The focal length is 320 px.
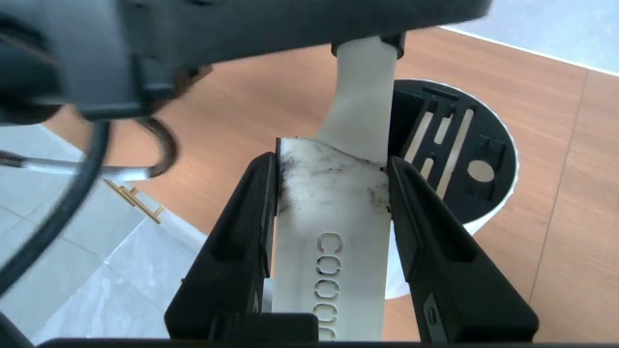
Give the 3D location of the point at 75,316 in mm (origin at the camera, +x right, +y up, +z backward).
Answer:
(-905, -563, -1222)

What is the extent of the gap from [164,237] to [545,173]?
1.34 m

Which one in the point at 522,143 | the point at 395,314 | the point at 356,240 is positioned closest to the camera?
the point at 356,240

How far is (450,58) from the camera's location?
635 millimetres

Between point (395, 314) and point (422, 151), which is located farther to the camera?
point (395, 314)

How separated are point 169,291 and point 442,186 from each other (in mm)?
1275

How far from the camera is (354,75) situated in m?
0.13

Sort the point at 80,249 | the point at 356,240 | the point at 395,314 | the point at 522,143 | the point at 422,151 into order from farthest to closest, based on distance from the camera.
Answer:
the point at 80,249 > the point at 522,143 > the point at 395,314 > the point at 422,151 > the point at 356,240

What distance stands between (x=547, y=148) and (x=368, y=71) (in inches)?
19.91

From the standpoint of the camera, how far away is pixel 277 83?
24.36 inches

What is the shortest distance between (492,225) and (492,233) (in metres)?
0.01

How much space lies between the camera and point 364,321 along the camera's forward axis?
12.9 centimetres

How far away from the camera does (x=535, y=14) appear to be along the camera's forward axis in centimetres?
56.3

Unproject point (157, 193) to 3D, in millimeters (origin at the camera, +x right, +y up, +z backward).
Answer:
(-232, -33, -485)

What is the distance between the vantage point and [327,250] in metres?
0.12

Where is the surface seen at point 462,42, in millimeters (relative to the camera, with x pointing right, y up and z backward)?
(324, 274, -662)

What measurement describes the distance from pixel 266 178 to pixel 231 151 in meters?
0.43

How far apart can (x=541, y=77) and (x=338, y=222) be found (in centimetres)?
64.9

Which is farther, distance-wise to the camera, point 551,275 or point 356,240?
point 551,275

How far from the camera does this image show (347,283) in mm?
126

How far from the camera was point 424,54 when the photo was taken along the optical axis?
64.6 centimetres

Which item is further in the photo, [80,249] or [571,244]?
[80,249]

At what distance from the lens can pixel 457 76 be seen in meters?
0.60
